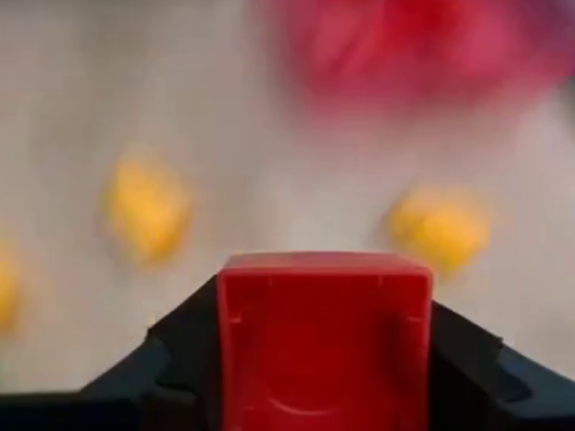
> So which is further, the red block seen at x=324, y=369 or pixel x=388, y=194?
pixel x=388, y=194
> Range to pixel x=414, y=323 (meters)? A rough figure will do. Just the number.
0.07
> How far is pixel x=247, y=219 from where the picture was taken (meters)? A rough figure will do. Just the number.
0.33
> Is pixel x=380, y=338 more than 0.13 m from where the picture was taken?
No.
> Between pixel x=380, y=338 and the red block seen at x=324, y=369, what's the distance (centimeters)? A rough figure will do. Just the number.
1
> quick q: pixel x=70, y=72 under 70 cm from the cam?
Yes.
